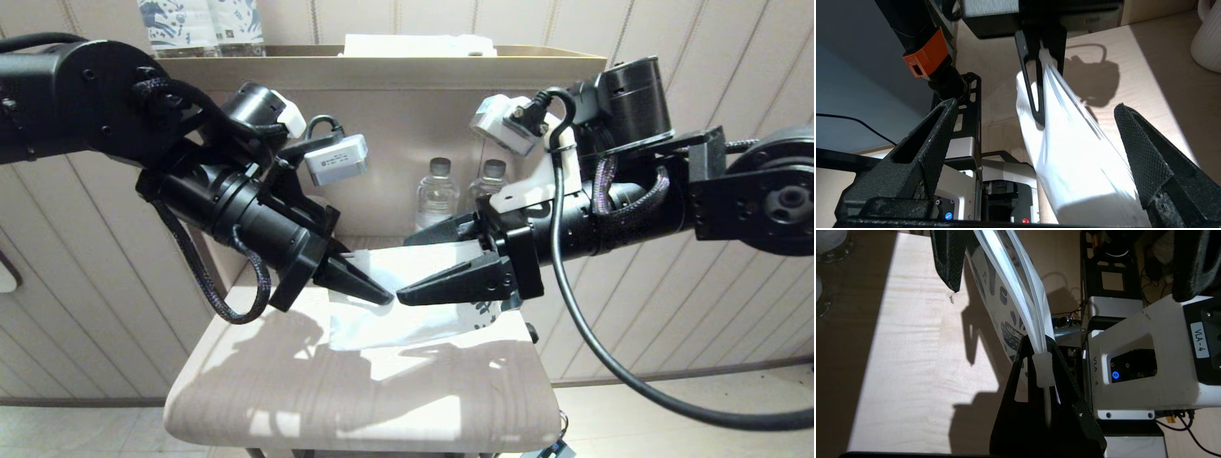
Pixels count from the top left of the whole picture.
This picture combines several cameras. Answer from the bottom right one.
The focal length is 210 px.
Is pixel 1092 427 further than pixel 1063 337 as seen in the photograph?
No

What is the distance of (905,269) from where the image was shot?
0.938ft

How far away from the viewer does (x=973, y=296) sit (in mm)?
294

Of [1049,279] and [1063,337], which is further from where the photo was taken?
[1049,279]

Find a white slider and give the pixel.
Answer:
(1042, 373)

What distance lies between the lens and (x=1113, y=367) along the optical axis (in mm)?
476

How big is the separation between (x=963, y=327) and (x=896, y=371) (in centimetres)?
9.8

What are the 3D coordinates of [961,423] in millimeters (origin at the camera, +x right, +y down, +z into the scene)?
(-70, 91, 248)

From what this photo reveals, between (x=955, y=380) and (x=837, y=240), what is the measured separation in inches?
8.80

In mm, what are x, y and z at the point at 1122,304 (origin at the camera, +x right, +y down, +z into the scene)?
(252, -103, 496)

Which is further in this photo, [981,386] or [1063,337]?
[1063,337]

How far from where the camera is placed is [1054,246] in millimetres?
1301

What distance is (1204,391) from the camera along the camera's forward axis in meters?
0.217

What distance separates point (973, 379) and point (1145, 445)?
1.257 feet

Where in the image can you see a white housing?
[1148,325]

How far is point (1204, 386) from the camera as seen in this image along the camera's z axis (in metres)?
0.217

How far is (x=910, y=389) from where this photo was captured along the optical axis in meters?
0.248

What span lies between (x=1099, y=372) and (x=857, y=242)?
1.513ft

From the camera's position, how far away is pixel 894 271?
0.925 feet
